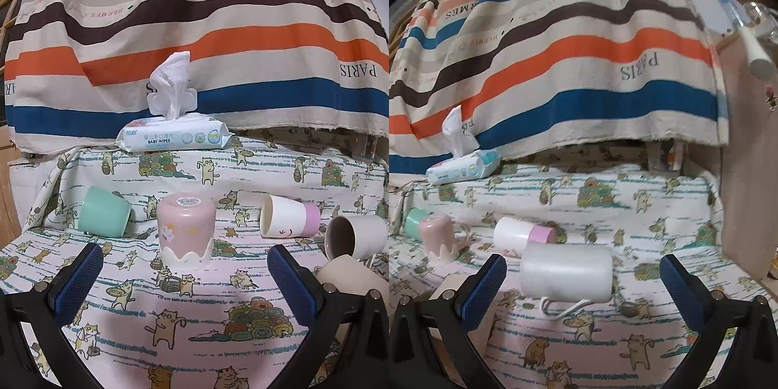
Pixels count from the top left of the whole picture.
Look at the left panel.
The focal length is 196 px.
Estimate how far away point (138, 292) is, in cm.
20.8
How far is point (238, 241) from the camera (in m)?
0.325
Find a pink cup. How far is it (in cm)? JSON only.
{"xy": [185, 228], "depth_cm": 23.7}
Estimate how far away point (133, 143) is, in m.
0.344
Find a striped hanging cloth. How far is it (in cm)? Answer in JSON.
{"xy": [201, 49], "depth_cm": 35.2}
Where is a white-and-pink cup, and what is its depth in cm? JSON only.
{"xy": [289, 220], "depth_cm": 29.5}
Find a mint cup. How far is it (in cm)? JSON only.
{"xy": [103, 213], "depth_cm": 32.5}
